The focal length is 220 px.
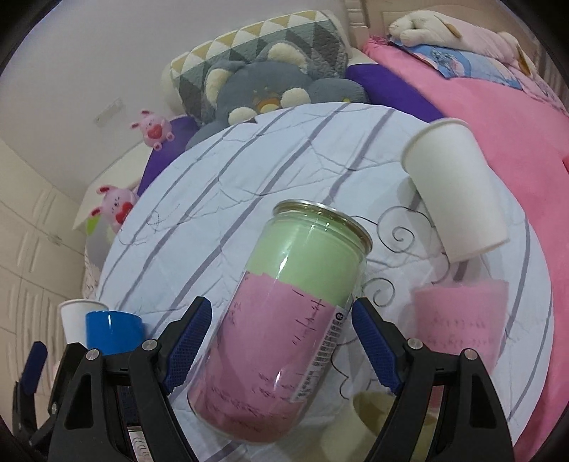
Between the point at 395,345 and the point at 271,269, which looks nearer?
the point at 395,345

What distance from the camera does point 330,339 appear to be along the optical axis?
0.330 ft

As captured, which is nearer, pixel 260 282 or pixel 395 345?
pixel 395 345

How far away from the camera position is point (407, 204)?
0.158 metres

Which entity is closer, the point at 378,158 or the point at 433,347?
the point at 433,347

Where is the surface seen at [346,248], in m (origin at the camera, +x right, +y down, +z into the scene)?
(0.033, 0.003, 0.106)

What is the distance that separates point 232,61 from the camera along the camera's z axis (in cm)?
54.7

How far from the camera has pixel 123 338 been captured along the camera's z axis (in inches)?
5.62

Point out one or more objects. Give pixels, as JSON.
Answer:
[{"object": "clear glass jar", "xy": [284, 320]}, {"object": "pink bed", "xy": [497, 106]}]

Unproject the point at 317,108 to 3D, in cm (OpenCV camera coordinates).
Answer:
(4.8, -17.5, 24.3)

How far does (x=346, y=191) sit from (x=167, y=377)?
18.0 cm

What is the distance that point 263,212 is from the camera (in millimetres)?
197

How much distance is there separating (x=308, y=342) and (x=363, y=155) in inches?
6.99

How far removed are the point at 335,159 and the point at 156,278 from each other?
0.220 m

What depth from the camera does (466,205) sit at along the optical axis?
0.095 metres

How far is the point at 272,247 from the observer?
10.8 cm

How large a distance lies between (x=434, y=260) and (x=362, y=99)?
1.906 ft

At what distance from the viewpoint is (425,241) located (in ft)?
0.465
